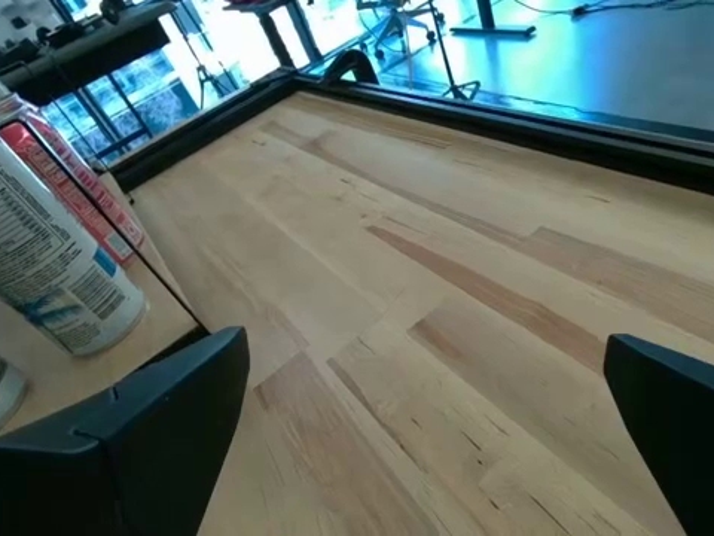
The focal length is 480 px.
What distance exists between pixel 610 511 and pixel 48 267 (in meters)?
0.295

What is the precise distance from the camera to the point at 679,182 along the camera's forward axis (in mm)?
289

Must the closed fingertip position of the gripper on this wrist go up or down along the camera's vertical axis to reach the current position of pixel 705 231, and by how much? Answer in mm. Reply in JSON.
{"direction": "up", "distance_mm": 39}

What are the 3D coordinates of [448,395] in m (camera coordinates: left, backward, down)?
(-0.047, -0.244, 0.065)

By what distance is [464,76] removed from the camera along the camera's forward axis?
2807mm

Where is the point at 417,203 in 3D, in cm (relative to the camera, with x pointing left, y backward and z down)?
(-4.9, -38.6, -5.2)

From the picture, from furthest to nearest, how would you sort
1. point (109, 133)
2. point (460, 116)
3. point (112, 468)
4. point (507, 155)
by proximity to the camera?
point (109, 133) > point (460, 116) > point (507, 155) > point (112, 468)

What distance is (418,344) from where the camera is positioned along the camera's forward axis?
27.7 cm

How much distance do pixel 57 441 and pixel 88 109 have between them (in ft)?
13.324

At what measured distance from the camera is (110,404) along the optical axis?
0.233ft

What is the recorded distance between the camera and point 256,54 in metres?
3.272

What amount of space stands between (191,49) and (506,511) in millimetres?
3599

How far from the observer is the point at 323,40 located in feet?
11.090

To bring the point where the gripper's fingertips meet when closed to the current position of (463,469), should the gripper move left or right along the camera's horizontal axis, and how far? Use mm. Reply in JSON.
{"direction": "right", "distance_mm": 29}

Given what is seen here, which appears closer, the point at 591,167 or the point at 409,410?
the point at 409,410

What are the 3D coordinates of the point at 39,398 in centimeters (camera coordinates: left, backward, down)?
(18.7, -29.8, 7.7)

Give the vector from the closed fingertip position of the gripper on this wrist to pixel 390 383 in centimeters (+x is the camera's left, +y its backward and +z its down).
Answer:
(0.0, -15.6, 4.4)

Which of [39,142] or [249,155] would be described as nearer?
[39,142]

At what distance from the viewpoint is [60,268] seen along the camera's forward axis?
27.7 cm

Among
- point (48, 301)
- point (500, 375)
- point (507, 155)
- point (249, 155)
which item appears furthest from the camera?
point (249, 155)

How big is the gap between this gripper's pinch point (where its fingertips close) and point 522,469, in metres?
0.127

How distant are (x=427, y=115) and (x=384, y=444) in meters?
0.353

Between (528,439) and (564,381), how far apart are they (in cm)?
3.4

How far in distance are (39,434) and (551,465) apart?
192 millimetres

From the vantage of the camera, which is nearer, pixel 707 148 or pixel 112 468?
pixel 112 468

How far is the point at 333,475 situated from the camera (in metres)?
0.236

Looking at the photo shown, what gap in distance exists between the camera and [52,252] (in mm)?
273
